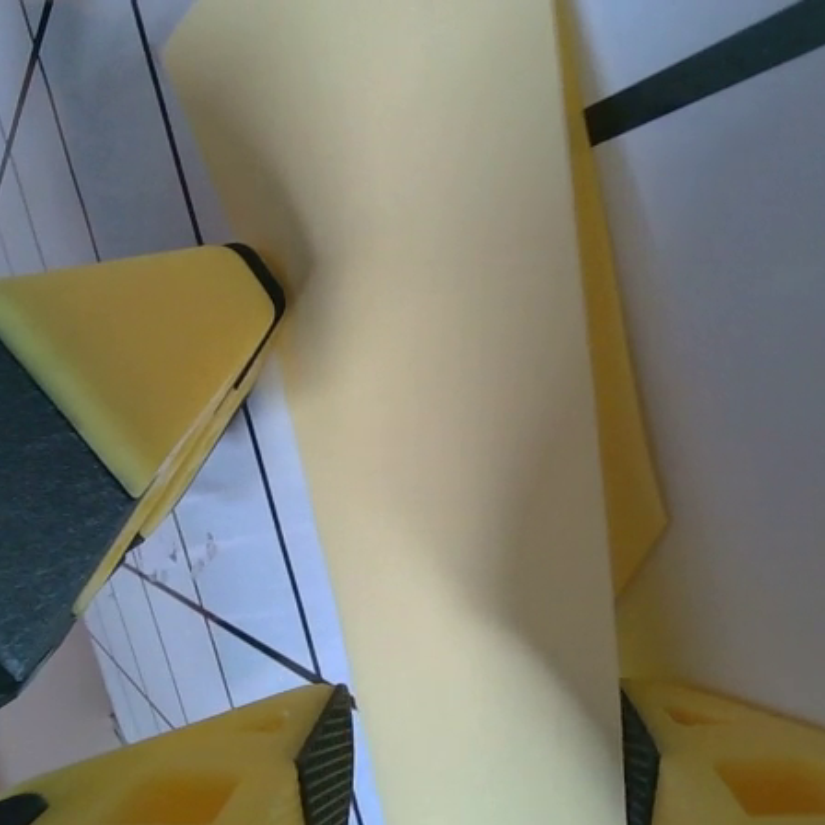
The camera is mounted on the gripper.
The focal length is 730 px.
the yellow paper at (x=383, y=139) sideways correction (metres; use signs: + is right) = -0.013
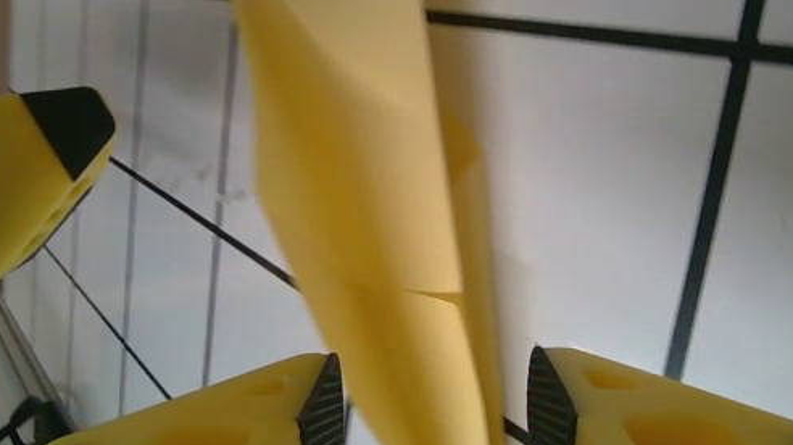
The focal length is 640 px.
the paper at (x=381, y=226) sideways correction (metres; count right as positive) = -0.014
